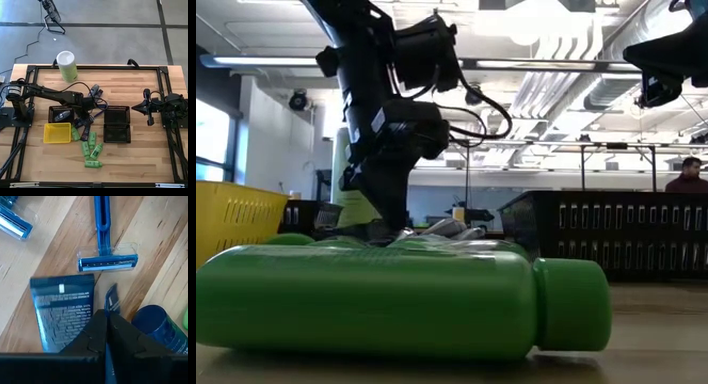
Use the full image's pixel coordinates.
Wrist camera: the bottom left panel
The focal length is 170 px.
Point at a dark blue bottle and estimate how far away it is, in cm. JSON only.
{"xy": [163, 332], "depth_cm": 12.3}
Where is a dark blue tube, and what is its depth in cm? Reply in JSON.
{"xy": [62, 313], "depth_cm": 11.4}
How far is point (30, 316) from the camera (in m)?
0.121
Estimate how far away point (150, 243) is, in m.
0.135
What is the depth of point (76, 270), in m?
0.124
